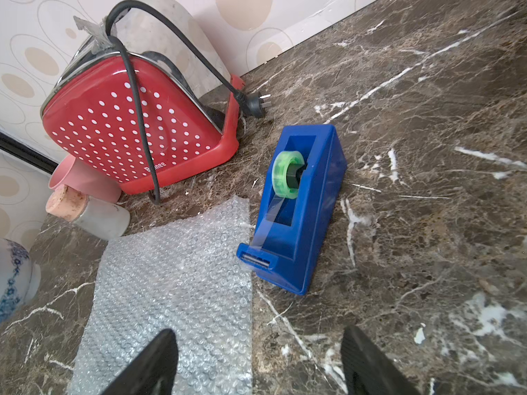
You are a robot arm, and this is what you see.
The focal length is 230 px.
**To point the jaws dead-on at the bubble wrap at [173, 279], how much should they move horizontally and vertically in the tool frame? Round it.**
left 0.12 metres and down 0.15 metres

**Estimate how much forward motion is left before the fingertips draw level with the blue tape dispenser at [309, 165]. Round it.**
0.15 metres

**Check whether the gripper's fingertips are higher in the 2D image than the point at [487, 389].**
yes

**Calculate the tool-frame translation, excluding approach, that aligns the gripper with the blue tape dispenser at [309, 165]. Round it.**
right 0.05 metres and up 0.02 metres

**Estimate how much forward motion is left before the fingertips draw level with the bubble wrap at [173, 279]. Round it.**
0.19 metres

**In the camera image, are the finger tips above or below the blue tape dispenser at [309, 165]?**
below

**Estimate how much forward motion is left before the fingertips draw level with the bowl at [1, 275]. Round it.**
0.15 metres

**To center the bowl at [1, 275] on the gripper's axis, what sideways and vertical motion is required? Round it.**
left 0.30 metres and down 0.10 metres

